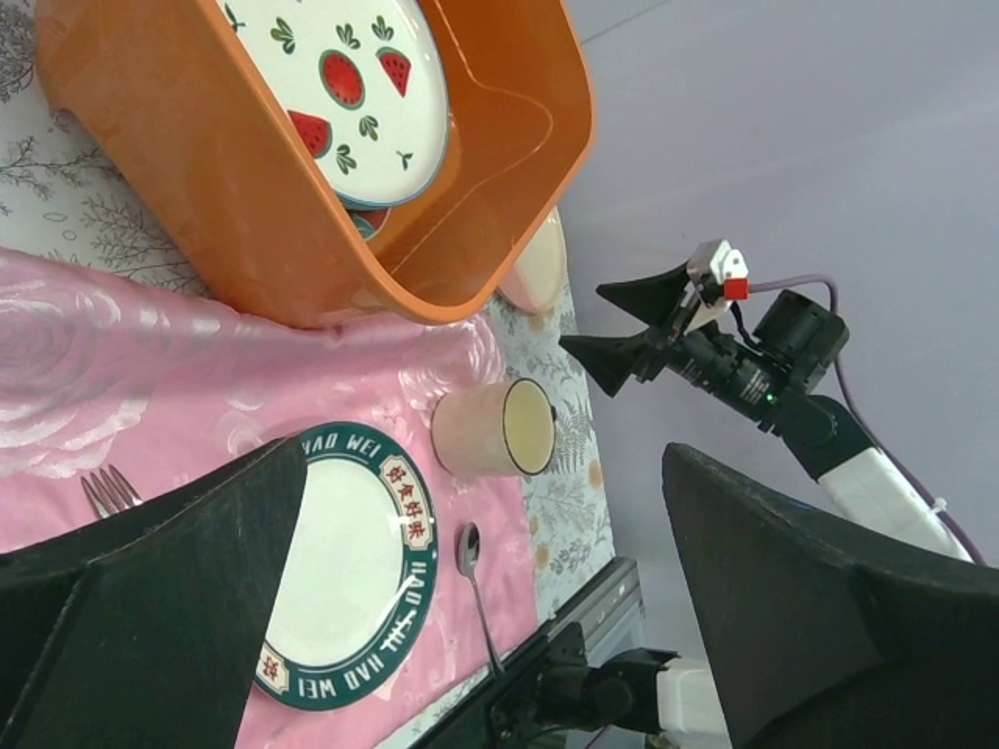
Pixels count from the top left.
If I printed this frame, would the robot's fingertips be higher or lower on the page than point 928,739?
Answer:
The robot's fingertips are higher in the frame.
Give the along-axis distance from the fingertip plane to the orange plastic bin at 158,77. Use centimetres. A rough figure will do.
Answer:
20 centimetres ahead.
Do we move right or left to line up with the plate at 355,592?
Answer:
Left!
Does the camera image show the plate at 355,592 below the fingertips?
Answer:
Yes.
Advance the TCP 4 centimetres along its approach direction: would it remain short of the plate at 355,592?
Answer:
yes
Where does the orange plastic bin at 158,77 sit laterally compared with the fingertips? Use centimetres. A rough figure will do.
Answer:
Maybe 15 centimetres left.
